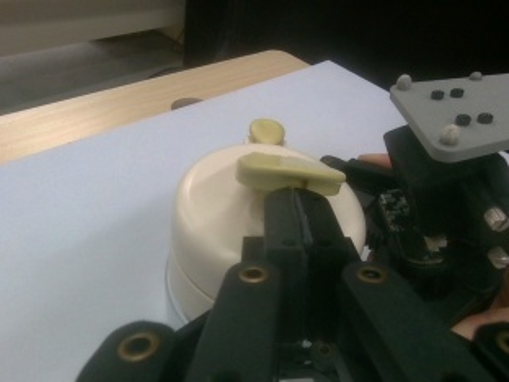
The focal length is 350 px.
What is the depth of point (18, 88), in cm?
144.4
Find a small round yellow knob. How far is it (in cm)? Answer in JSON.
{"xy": [266, 129], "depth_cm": 17.8}
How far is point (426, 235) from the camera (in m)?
0.135
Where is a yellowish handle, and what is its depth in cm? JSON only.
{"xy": [287, 172], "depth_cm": 9.8}
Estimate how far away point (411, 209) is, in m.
0.136
